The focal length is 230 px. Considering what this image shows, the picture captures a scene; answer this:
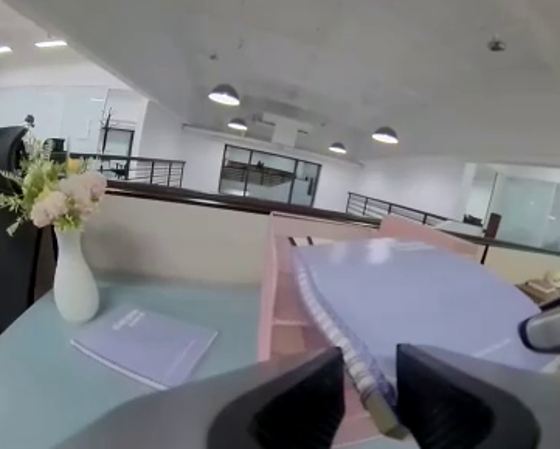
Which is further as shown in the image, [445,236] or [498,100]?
[498,100]

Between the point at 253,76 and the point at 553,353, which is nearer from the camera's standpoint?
the point at 553,353

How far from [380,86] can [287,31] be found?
2.016 metres

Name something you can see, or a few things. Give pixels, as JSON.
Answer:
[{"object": "spiral binding", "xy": [352, 361]}, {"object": "notebook", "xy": [433, 305]}]

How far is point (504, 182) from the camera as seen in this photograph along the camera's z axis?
3467 millimetres

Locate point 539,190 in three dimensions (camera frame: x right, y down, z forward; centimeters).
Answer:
(504.3, -79.5, 275.0)

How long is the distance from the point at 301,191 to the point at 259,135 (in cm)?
201.9

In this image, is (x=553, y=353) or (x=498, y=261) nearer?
(x=553, y=353)

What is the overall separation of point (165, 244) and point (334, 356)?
726mm

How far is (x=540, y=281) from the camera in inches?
40.52

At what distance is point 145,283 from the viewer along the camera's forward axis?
67.8 cm

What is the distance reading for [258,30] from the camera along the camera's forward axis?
3270 millimetres

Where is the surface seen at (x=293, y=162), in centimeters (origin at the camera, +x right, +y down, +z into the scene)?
(35.2, -177.3, 665.2)

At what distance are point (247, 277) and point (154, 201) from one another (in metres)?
0.359

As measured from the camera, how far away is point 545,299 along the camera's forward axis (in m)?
0.793

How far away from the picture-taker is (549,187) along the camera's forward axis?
2525mm

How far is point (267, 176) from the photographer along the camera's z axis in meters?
6.798

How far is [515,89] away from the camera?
2.106 metres
